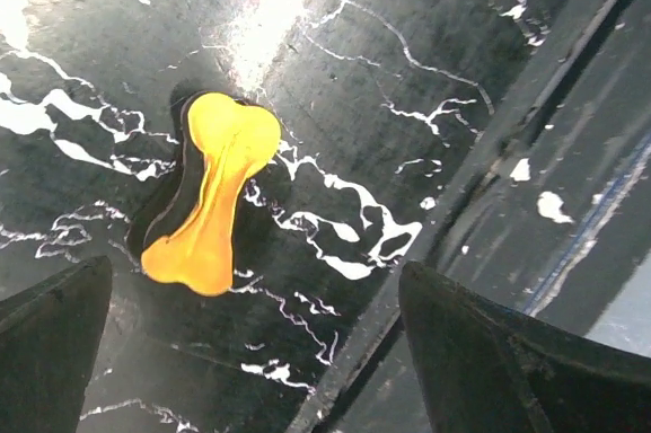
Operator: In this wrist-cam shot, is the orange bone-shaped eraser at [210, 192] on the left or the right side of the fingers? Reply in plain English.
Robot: Left, no doubt.
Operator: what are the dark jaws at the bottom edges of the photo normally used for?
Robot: gripping and picking things up
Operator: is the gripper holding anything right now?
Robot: no, its jaws are open and there's nothing between them but the dark surface below.
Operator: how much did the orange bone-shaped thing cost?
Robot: i can't tell its price from the photo.
